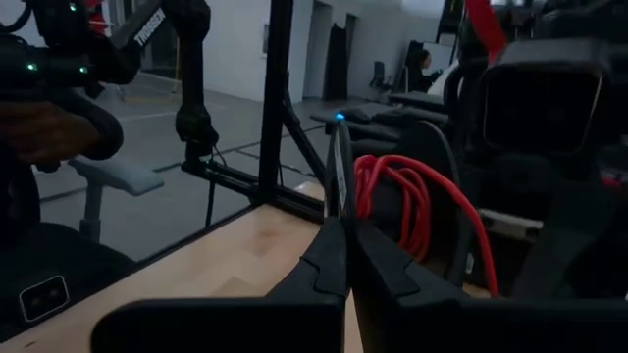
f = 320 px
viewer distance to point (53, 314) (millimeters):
388
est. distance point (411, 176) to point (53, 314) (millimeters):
471
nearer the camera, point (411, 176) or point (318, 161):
point (411, 176)
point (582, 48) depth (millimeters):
148
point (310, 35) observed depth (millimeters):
5435
